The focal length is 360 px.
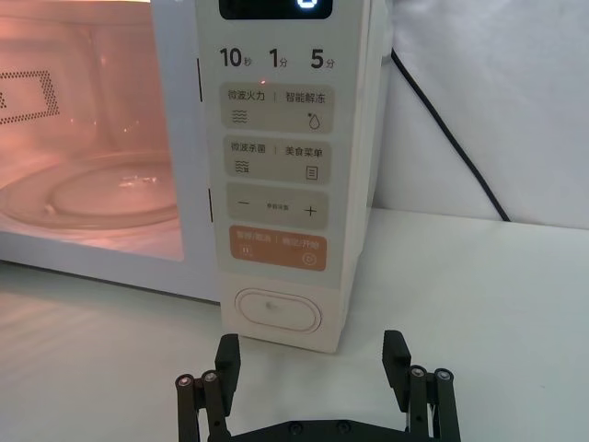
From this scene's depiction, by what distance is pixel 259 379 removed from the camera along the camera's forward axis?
238mm

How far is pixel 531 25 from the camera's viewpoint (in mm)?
361

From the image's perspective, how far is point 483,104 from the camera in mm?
407

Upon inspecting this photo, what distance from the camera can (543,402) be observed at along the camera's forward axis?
22.3 cm

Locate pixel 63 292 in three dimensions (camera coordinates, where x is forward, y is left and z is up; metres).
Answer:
(0.315, 0.202, -0.060)

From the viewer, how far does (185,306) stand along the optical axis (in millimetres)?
302

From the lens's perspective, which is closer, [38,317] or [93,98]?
[38,317]

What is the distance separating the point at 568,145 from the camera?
15.65 inches

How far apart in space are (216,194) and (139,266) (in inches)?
4.12

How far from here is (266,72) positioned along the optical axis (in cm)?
17.2

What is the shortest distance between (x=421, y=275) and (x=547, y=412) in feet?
0.49

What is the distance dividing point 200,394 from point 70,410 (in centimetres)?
12.4

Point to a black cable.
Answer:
(452,137)

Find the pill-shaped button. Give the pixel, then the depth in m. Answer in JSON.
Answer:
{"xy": [276, 311], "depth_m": 0.234}

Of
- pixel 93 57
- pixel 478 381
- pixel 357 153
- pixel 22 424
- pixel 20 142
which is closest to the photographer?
pixel 357 153

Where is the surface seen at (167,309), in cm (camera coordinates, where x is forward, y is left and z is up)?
(29.7, 10.4, -7.1)

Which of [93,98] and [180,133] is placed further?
[93,98]

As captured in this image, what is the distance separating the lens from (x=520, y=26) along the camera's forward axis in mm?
364

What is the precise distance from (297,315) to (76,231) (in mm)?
215
